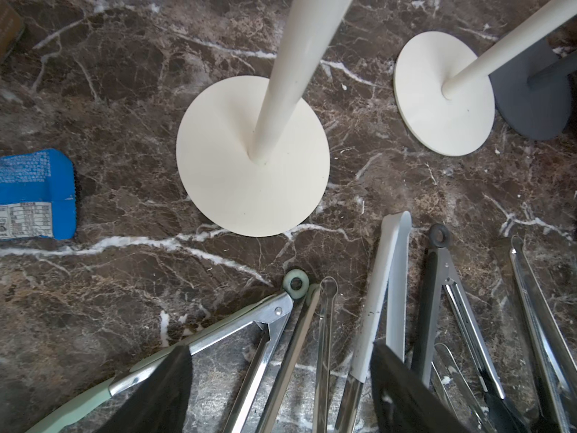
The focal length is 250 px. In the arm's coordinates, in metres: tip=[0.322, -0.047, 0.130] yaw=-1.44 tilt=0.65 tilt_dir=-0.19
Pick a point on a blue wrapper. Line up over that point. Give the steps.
Blue wrapper: at (0, 198)
Spot straight below the gripper: (249, 307)
Offset right in the image ~ -0.172 m
Offset up in the image ~ 0.074 m
Image right, in the arm's axes = (cos(yaw), sin(yaw)) = (cos(-1.44), sin(-1.44)) = (0.130, -0.991)
Image up, in the arm's axes = (-sin(yaw), cos(yaw)) = (0.991, 0.130)
Move = offset right * image right + offset up * image up = -0.172 * (0.130, -0.991) + 0.074 * (0.991, 0.130) = (0.051, 0.180) m
Target = tip + move = (0.322, -0.047) + (0.051, 0.180) = (0.373, 0.133) m
Distance to move = sqrt(0.051**2 + 0.180**2) = 0.187 m
Lined up already (within 0.02 m)? 0.187 >= 0.02, so no
